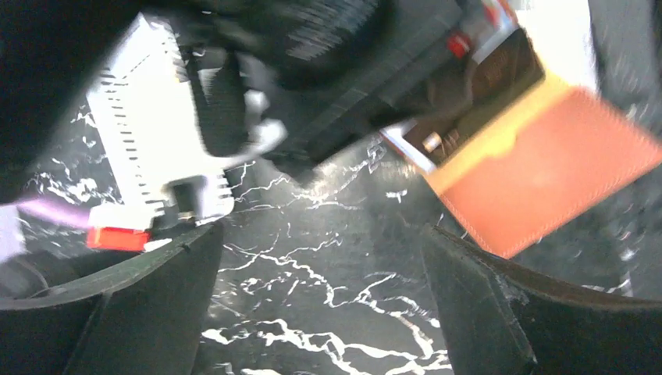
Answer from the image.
> Tell me the distance from the camera to the spot at (x=64, y=235). Answer in a sentence.
Its depth is about 45.2 centimeters.
> Please tell me the depth of the spot at (x=650, y=217) as seen from the camera. Tell me briefly.
About 19.9 centimeters.
> At what distance from the camera does the spot at (x=172, y=319) appear? Answer in a sentence.
The spot at (x=172, y=319) sits about 10.3 centimeters away.
